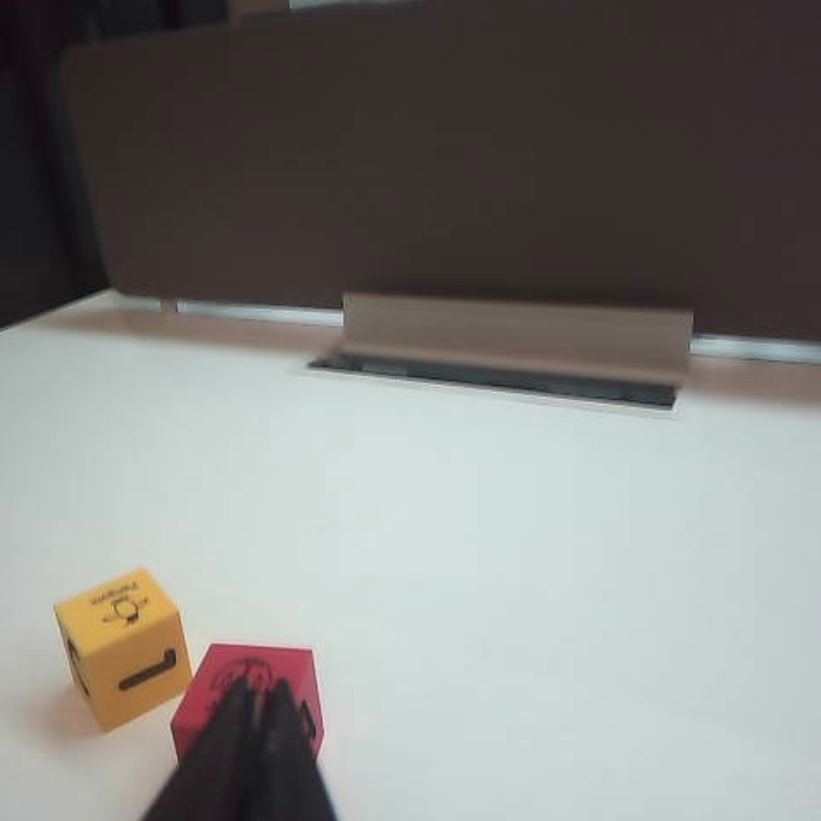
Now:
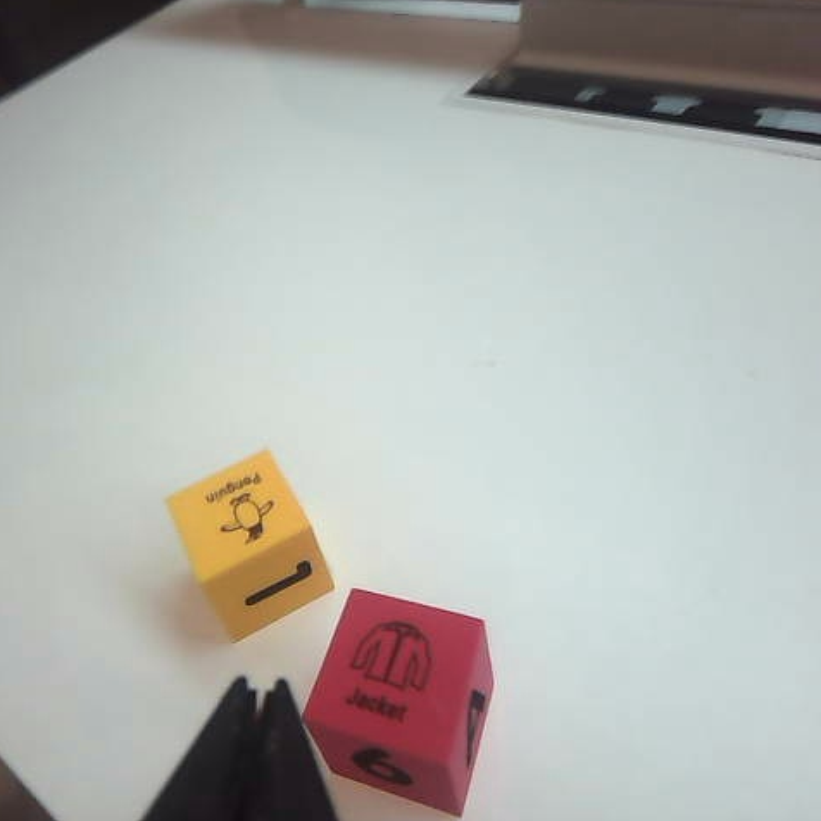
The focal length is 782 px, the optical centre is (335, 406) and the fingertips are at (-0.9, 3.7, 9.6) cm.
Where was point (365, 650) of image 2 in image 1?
[221, 678]
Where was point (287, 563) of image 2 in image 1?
[157, 646]
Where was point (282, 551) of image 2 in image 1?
[154, 631]
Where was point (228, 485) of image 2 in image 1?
[109, 592]
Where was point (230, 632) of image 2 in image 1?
[101, 725]
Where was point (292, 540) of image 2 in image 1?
[163, 623]
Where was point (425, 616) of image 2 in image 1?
[267, 652]
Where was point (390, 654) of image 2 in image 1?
[241, 677]
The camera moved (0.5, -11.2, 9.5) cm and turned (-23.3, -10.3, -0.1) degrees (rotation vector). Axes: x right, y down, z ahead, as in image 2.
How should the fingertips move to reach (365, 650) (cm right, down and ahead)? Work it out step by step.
In image 1: (221, 678)
Lens distortion: small
With the camera's turn undone = (221, 678) rotated by (23.3, 10.3, 0.1) degrees = (366, 348)
Disparity in y = 348 − 650 = -302 px
Pixels from centre = 348 − 406 = -58 px
Depth = (focal length × move down − pixels from centre × move ahead) / disparity = (782 × (-11.2) − (-58) × 9.5) / (-302) = (-8758.4 − (-551)) / (-302) = -8207.4 / (-302) = 27.2 cm
Right of the camera = (x − centre x) × depth / focal length = (365 − 335) × 27.2 / 782 = 1.0 cm
Down from the camera = (y − centre y) × depth / focal length = (650 − 406) × 27.2 / 782 = 8.5 cm
From the fingertips = (right, down, depth) − fingertips = (1.0, 8.5, 27.2) − (-0.9, 3.7, 9.6) = (1.9, 4.8, 17.6) cm
Between the fingers? no
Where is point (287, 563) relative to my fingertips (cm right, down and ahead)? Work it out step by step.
In image 1: (157, 646)
Lens distortion: small
With the camera's turn undone = (157, 646) rotated by (23.3, 10.3, 0.1) degrees = (306, 318)
Disparity in y = 318 − 563 = -245 px
Pixels from centre = 318 − 406 = -88 px
Depth = (focal length × move down − pixels from centre × move ahead) / disparity = (782 × (-11.2) − (-88) × 9.5) / (-245) = (-8758.4 − (-836)) / (-245) = -7922.4 / (-245) = 32.3 cm
Right of the camera = (x − centre x) × depth / focal length = (287 − 335) × 32.3 / 782 = -2.0 cm
Down from the camera = (y − centre y) × depth / focal length = (563 − 406) × 32.3 / 782 = 6.5 cm
From the fingertips = (right, down, depth) − fingertips = (-2.0, 6.5, 32.3) − (-0.9, 3.7, 9.6) = (-1.1, 2.8, 22.7) cm
Between the fingers? no
